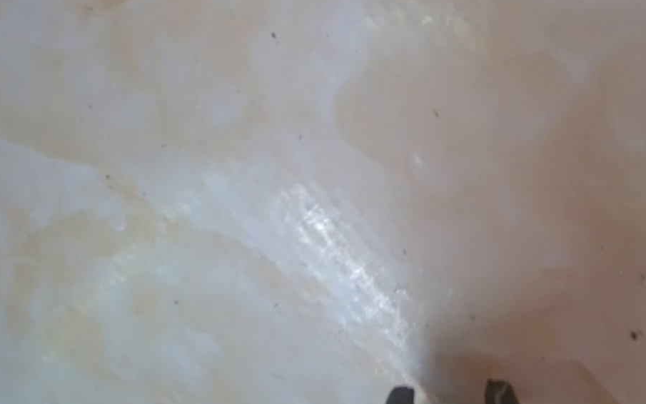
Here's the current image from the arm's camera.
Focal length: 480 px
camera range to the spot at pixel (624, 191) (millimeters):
80
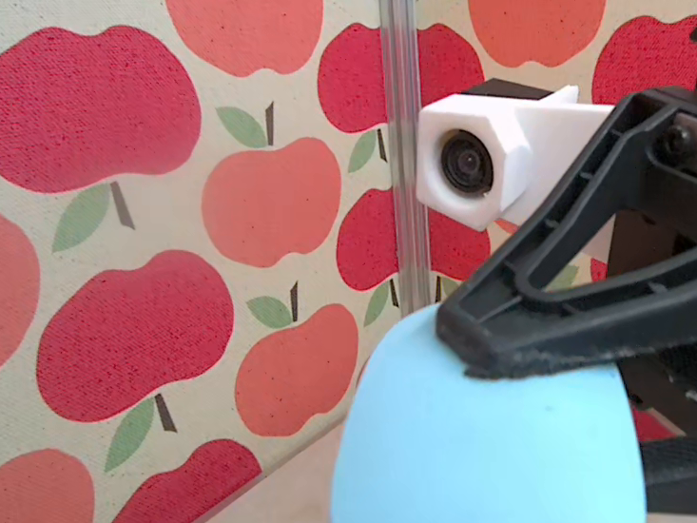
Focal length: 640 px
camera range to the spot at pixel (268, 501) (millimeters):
736
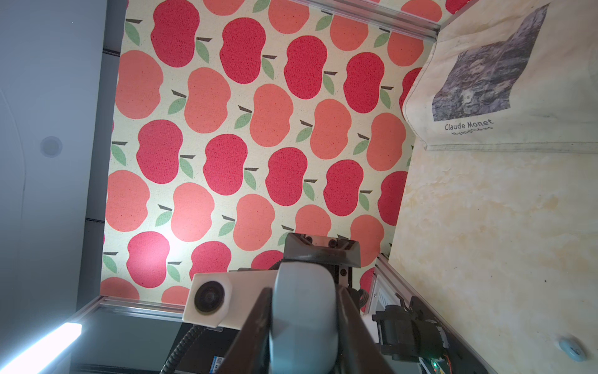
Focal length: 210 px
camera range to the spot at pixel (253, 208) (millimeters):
709
